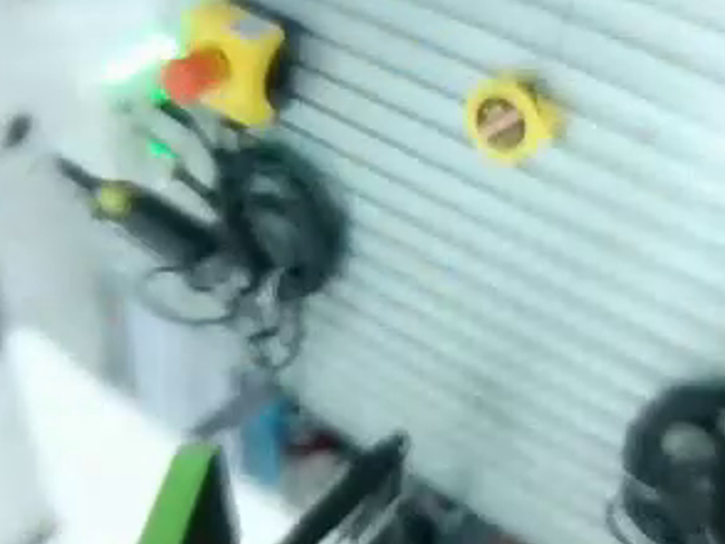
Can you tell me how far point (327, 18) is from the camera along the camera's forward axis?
67.5 cm

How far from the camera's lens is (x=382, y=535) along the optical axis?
2.809 ft

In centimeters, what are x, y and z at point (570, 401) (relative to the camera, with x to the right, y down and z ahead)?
(16.7, 10.7, 71.2)

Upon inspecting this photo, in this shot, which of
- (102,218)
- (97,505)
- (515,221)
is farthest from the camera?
(97,505)

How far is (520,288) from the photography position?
68.8 centimetres

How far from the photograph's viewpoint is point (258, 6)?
71.3 cm

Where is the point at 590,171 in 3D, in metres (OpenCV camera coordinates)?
(0.155, -0.068, 0.598)

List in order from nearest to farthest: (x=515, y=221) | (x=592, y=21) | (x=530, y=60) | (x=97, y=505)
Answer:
1. (x=592, y=21)
2. (x=530, y=60)
3. (x=515, y=221)
4. (x=97, y=505)

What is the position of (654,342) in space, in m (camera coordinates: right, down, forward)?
(0.212, 0.054, 0.633)

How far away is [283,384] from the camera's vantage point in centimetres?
94.3

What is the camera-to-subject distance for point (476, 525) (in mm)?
874

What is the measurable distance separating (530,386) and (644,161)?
0.780 ft

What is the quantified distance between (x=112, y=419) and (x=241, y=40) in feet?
1.816

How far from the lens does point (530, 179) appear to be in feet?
2.073

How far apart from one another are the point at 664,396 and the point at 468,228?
19.7cm

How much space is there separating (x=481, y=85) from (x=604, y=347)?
0.223m

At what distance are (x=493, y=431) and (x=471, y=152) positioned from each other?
0.882 feet

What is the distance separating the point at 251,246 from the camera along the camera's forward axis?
2.665 ft

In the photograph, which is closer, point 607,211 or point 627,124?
point 627,124

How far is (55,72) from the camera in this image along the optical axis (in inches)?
27.10

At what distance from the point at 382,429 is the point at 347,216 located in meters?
0.235

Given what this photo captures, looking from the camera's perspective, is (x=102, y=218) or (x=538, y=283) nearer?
(x=538, y=283)

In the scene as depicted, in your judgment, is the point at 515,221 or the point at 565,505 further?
the point at 565,505
